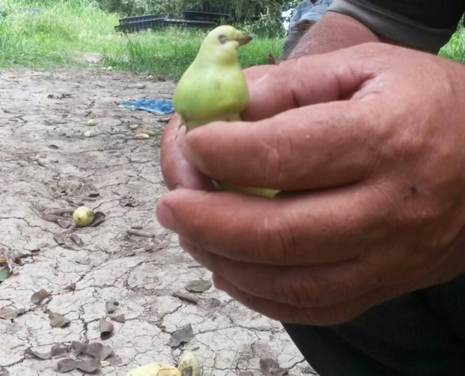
what depth is the fallen pear located at <155, 370> at
(in m)
=> 1.08 m
what depth is the spot at pixel <326, 175> at
(in m)
=> 0.77 m
what depth is the spot at pixel <428, 234> at
(in m)
=> 0.79 m
what depth is the spot at pixel <389, 32> at
(in m)
=> 1.06 m
what depth is the spot at pixel <127, 247> at
(in m)
=> 1.39 m
The fallen pear located at <155, 370> from the spot at pixel <428, 234>, distance in m?
=> 0.43 m
